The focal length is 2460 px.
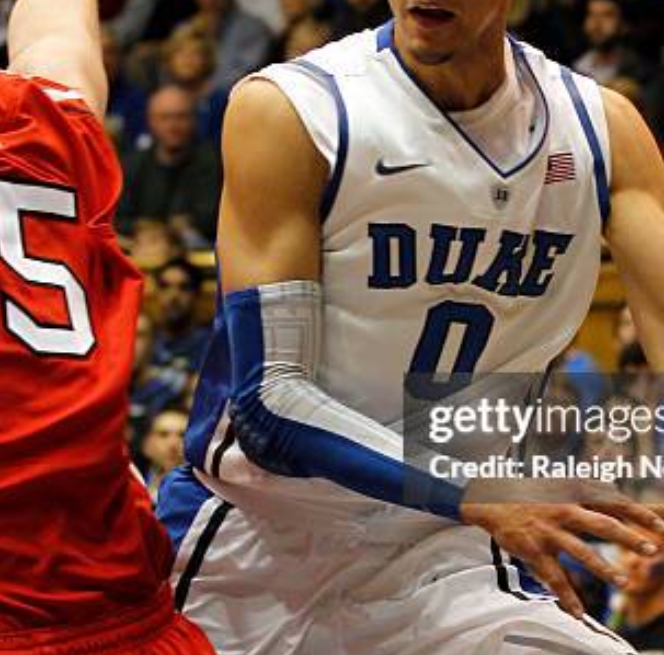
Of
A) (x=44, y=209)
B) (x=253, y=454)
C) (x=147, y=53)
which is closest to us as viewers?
(x=44, y=209)

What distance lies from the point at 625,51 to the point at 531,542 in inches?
292

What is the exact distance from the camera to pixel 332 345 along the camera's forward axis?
479 cm

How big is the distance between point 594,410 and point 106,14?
649cm

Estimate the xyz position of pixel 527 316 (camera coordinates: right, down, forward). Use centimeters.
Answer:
(38, -2, 485)

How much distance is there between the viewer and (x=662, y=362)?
4909 mm

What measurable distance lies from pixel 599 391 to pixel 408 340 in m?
3.95

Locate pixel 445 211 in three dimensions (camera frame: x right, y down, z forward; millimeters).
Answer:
(220, -225, 4766)

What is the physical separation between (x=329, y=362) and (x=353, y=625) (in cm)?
52

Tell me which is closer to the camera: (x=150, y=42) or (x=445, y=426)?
(x=445, y=426)

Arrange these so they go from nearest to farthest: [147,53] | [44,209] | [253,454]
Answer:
[44,209], [253,454], [147,53]

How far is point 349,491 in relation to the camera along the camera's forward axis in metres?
4.77

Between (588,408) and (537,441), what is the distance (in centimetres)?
282

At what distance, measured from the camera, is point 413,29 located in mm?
4768

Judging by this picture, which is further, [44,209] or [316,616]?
[316,616]

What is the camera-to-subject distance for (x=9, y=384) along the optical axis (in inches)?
145

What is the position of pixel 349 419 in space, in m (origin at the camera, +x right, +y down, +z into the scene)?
(0.03, 0.17, 4.46)

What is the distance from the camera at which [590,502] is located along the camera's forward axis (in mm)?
4144

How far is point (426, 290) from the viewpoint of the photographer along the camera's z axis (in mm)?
4764

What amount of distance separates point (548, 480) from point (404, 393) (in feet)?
2.07

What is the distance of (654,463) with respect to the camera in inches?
326

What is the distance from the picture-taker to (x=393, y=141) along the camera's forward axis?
15.6 ft

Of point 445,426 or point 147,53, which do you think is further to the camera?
point 147,53
